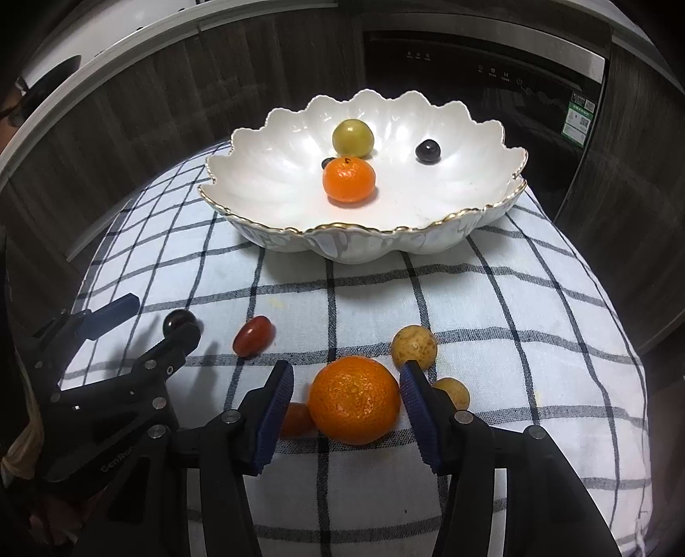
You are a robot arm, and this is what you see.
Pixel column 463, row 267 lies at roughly 18.4 cm from the camera.
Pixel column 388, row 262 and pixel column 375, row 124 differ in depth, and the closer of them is pixel column 388, row 262.
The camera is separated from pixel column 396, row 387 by 11.4 cm.
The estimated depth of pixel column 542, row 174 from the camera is 34.8 cm.
